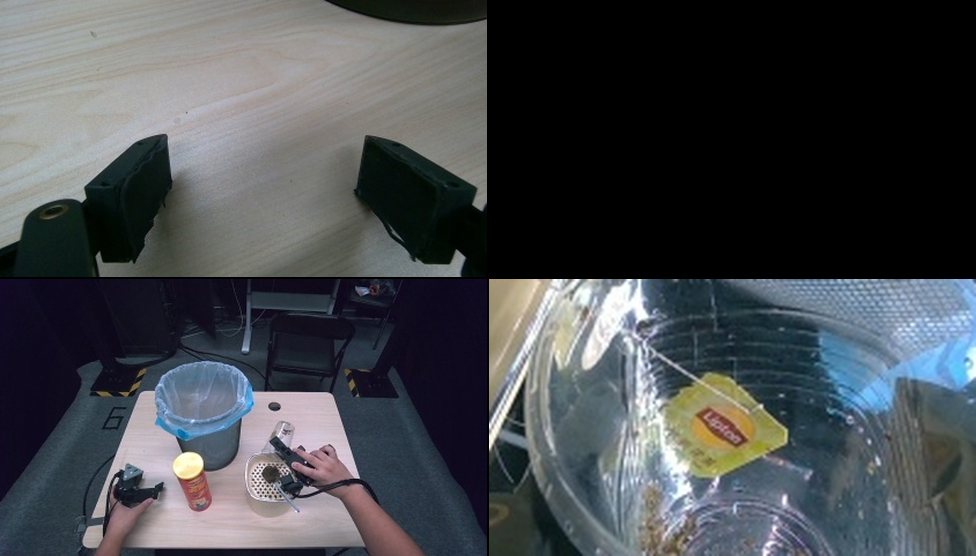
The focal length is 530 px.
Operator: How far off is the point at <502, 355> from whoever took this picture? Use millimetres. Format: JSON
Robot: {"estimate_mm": 104}
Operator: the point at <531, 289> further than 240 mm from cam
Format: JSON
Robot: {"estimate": false}
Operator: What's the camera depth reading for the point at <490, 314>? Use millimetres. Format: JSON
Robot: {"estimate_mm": 104}
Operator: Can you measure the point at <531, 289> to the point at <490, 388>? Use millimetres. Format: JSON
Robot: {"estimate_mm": 22}
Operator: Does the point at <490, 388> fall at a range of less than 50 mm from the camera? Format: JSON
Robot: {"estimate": false}
